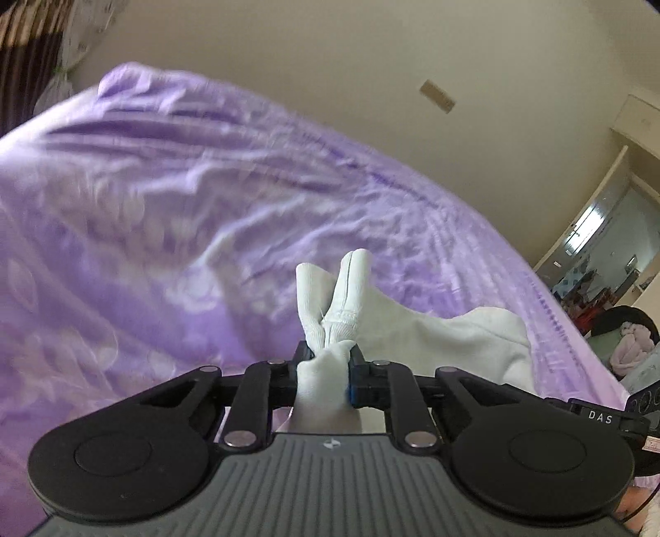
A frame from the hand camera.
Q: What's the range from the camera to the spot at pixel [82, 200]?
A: approximately 21.5 centimeters
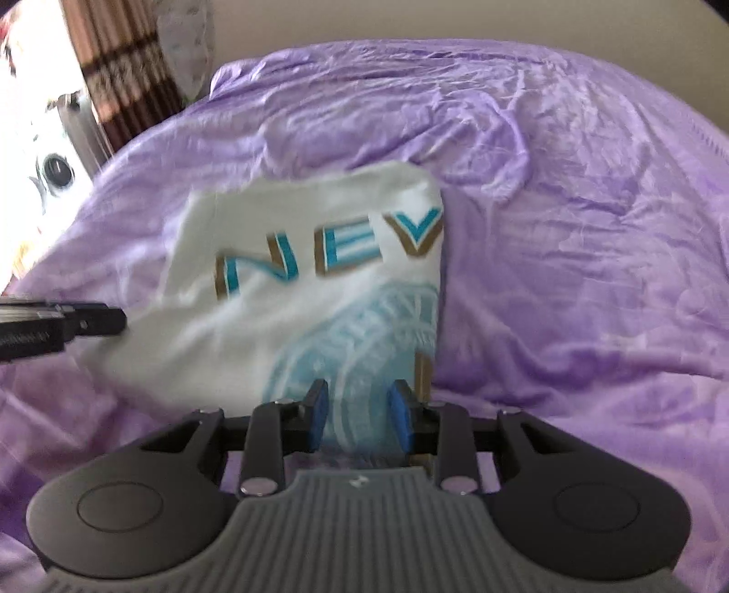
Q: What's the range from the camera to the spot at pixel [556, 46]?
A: approximately 125.5 centimeters
